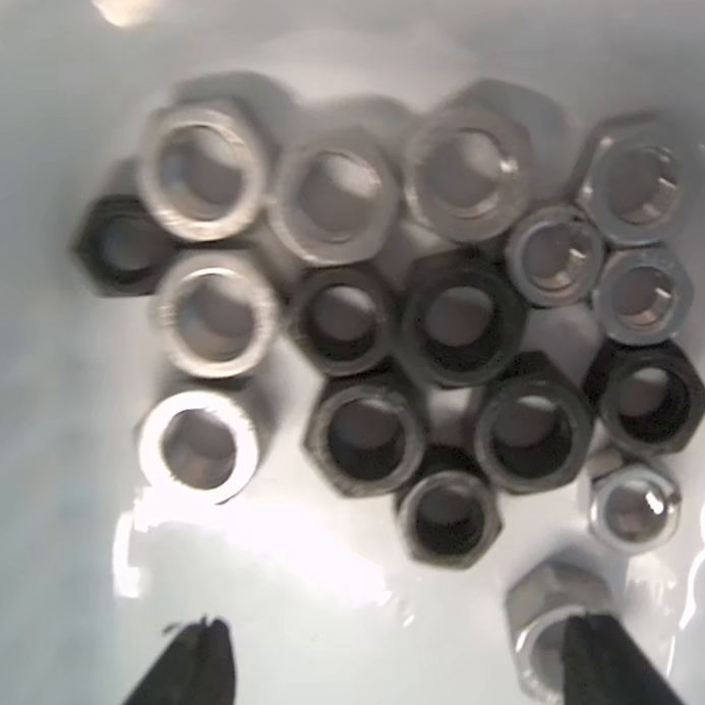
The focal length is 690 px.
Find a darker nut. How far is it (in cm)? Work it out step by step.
Pixel: (643, 384)
Endpoints: (612, 342), (682, 448)
Span in the image = √((682 − 612)² + (448 − 342)²) = 127 px
True span ≈ 2.5 cm
Depth = focal length × true span ÷ span in the image = 690 × 2.5 ÷ 127 = 13.6 cm
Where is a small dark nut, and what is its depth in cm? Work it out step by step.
Pixel: (460, 333)
Endpoints: (402, 310), (525, 328)
Span in the image = √((525 − 402)² + (328 − 310)²) = 124 px
True span ≈ 2.5 cm
Depth = focal length × true span ÷ span in the image = 690 × 2.5 ÷ 124 = 13.9 cm
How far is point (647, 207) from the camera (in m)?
0.14
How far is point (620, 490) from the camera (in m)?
0.15
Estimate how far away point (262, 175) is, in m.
0.13
